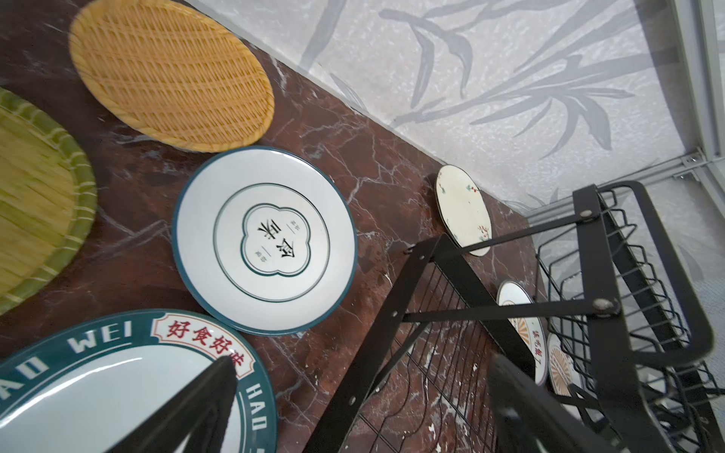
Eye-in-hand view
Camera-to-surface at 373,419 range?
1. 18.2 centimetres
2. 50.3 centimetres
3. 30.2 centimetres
3
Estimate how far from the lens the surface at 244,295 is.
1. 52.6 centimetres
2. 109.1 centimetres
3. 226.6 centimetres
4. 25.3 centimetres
4
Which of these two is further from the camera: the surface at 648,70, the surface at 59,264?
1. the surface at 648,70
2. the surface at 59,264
1
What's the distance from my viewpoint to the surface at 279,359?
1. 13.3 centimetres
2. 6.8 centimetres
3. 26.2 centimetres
3
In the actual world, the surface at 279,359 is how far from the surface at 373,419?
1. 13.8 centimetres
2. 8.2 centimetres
1
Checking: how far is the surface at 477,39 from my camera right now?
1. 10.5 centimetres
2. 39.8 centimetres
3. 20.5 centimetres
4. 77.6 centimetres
2
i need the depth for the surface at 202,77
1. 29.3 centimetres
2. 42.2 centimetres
1
